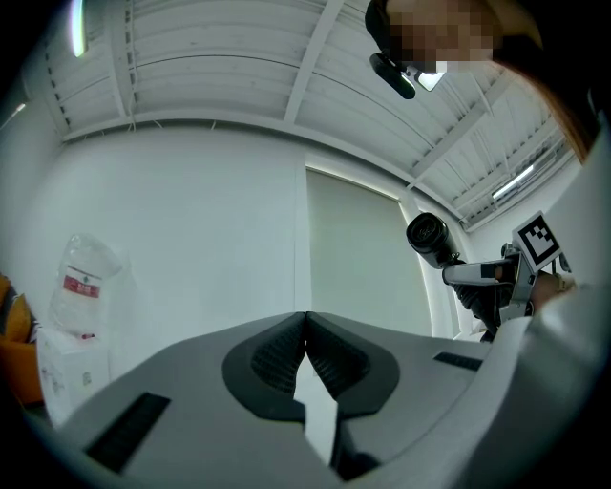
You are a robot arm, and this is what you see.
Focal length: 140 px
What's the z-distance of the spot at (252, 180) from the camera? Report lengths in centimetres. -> Roughly 105.1 centimetres from the viewpoint.
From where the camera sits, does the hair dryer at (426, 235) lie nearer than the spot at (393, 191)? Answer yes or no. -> Yes.
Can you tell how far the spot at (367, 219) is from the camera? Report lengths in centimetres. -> Maybe 155.3 centimetres.
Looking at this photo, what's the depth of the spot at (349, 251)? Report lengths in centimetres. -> It's 126.1 centimetres away.
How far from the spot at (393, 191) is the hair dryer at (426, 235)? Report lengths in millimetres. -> About 2213 millimetres, straight-line.
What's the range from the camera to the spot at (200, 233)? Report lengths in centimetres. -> The depth is 75.1 centimetres.
